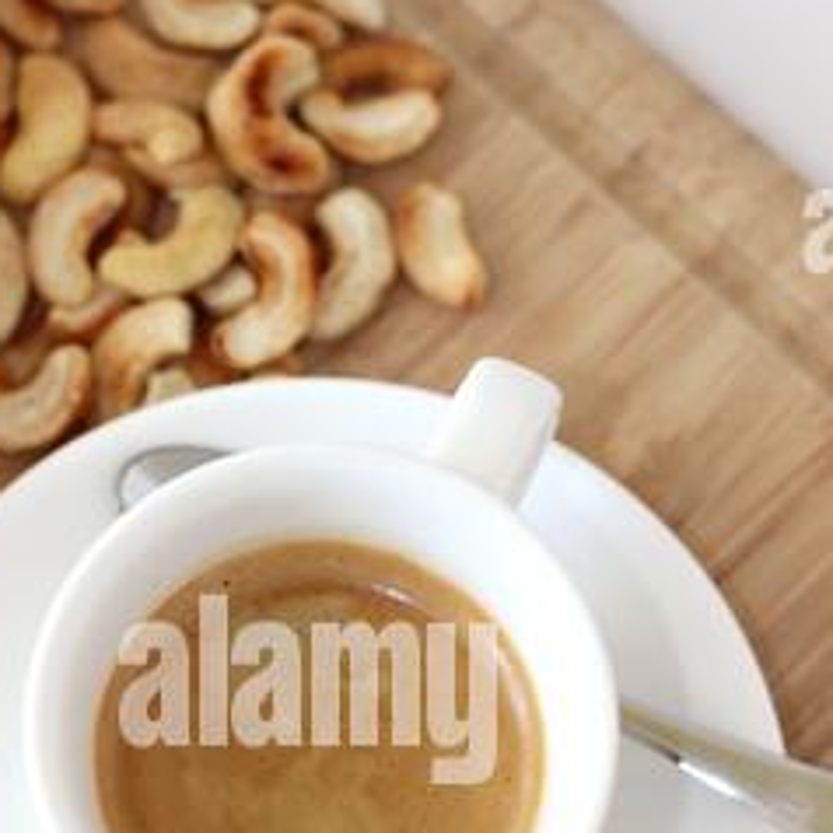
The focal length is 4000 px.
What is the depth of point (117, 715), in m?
0.511
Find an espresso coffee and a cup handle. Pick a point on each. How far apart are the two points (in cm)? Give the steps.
Espresso coffee: pixel (309, 803), depth: about 51.1 cm
Cup handle: pixel (498, 428), depth: about 49.3 cm
Difference in the image plane: about 5.2 cm
Depth difference = 51.1 - 49.3 = 1.8 cm
Total distance = sqrt(difference in the image plane^2 + depth difference^2) = sqrt(5.2^2 + 1.8^2) = 5.5 cm
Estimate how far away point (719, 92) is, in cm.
57.0
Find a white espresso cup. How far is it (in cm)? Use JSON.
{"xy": [376, 516], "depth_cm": 51.1}
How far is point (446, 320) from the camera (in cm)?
56.1
